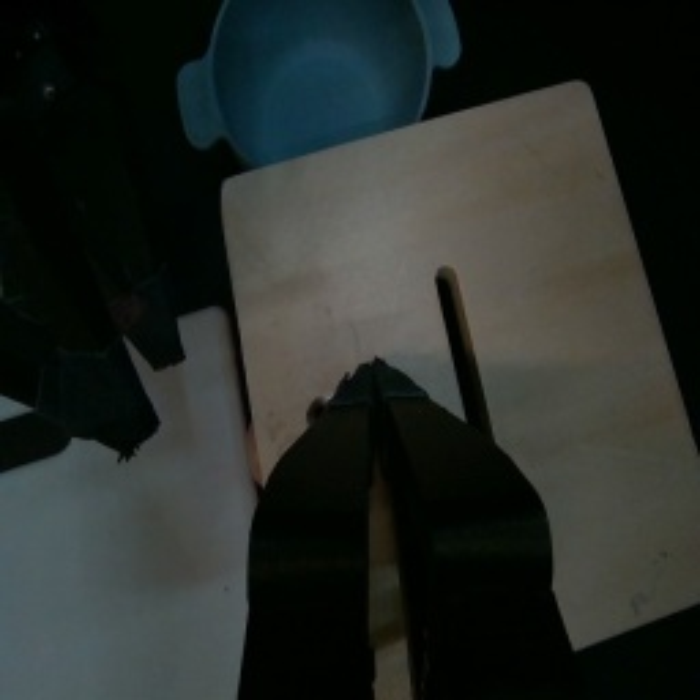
please estimate depth for the surface at (x=269, y=365) Answer: The surface at (x=269, y=365) sits about 14.1 centimetres away.
Depth to the surface at (x=447, y=211), please. Answer: Around 14.9 centimetres.
If you measured straight from the surface at (x=269, y=365) to the surface at (x=250, y=334) with a ruler, what would you get? Answer: 1.0 centimetres
What is the distance between the camera and the surface at (x=362, y=296)? Answer: The depth is 14.5 centimetres.
how far apart the surface at (x=447, y=211) and the surface at (x=348, y=414) Answer: My estimate is 7.2 centimetres.
How much distance separates the camera from the surface at (x=348, y=414)? Answer: Roughly 10.8 centimetres.
